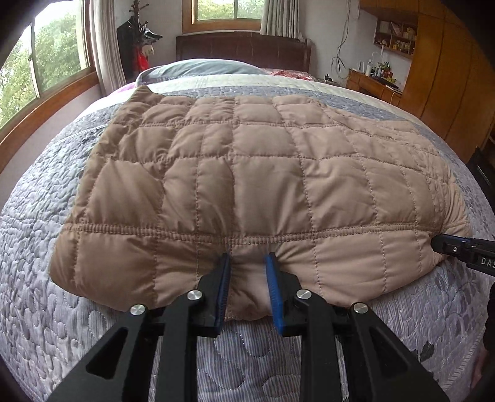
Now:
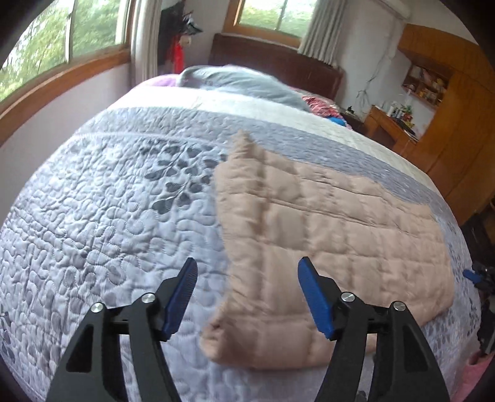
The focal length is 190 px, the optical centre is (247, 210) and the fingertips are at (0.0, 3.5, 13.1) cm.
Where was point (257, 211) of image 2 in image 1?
[113, 135]
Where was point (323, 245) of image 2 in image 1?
[182, 151]
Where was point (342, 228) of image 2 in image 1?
[226, 130]
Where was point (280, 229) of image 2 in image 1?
[134, 144]
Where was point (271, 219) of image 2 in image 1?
[125, 139]
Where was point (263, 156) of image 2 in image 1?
[156, 100]
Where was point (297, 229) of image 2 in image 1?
[153, 142]
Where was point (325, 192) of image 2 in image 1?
[220, 107]
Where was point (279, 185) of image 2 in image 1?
[155, 112]
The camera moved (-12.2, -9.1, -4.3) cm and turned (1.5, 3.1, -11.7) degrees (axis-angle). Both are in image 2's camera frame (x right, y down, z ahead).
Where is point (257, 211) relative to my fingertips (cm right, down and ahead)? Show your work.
Same point in image 1: (113, 135)
Lens distortion: too large to triangulate
Depth by eye ≈ 17.7 cm
Right of the camera = (x - centre x) * depth / focal length = (257 - 247) * 17.7 / 190 = 0.9 cm
Down from the camera = (y - centre y) * depth / focal length = (211 - 210) * 17.7 / 190 = 0.1 cm
From the fingertips = (right, down, depth) - fingertips = (0.9, 0.1, 17.7) - (0.0, 3.5, 13.1) = (0.9, -3.4, 4.6) cm
Between the fingers? no
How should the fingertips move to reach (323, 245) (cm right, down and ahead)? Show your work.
Same point in image 1: (182, 151)
Lens distortion: small
Corrected for the turn = (182, 151) rotated by (-1.5, -3.1, 11.7) degrees = (184, 142)
Parallax in x = 184 - 323 = -139 px
Pixels from centre = 184 - 247 = -63 px
Depth = (focal length * move right - pixels from centre * move ahead) / parallax = (190 * (-12.2) - (-63) * (-4.3)) / (-139) = (-2318 - 270.9) / (-139) = -2588.9 / (-139) = 18.6 cm
Right of the camera ≈ 8.0 cm
Down from the camera ≈ 3.7 cm
From the fingertips = (right, down, depth) - fingertips = (8.0, 3.7, 18.6) - (0.0, 3.5, 13.1) = (8.0, 0.2, 5.5) cm
Between the fingers? no
